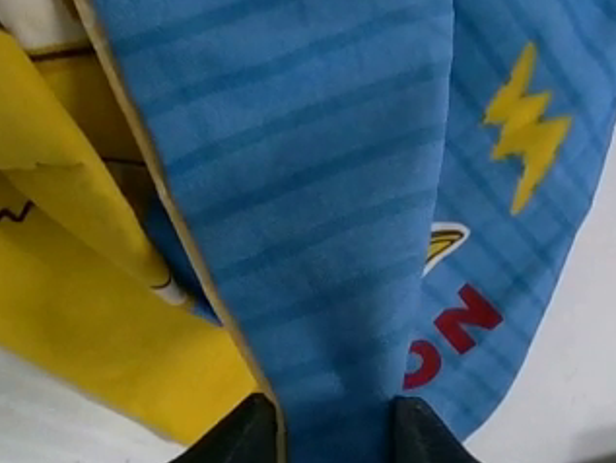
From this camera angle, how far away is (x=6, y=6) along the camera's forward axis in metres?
0.126

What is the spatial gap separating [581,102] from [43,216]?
0.472 feet

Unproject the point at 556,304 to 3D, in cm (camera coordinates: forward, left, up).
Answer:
(34.2, -11.5, -3.3)

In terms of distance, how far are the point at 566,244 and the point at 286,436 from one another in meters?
0.146

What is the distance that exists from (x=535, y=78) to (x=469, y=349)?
0.096m

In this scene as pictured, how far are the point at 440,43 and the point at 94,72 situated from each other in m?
0.066

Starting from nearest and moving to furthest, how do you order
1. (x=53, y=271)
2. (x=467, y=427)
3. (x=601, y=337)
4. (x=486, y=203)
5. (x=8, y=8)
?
(x=8, y=8) < (x=53, y=271) < (x=486, y=203) < (x=467, y=427) < (x=601, y=337)

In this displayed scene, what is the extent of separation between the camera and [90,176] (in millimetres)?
127

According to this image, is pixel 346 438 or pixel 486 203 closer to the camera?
pixel 346 438

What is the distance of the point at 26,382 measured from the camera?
173 millimetres

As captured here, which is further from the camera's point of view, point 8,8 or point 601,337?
point 601,337

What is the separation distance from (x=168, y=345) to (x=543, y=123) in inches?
4.67

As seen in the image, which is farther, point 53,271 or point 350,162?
point 53,271

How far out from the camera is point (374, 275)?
143 mm

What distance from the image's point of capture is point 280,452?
139 millimetres

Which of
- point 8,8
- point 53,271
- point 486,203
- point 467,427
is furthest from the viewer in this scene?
point 467,427

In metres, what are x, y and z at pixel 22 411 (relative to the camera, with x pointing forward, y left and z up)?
(0.174, 0.065, -0.041)

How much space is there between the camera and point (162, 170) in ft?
0.445

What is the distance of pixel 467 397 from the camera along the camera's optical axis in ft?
0.902

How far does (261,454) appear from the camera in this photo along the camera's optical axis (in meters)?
0.122

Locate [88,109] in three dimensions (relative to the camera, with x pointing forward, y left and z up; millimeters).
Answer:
(135, 37, 20)

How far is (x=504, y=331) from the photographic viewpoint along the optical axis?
25.8 cm

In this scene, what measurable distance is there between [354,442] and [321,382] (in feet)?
0.044
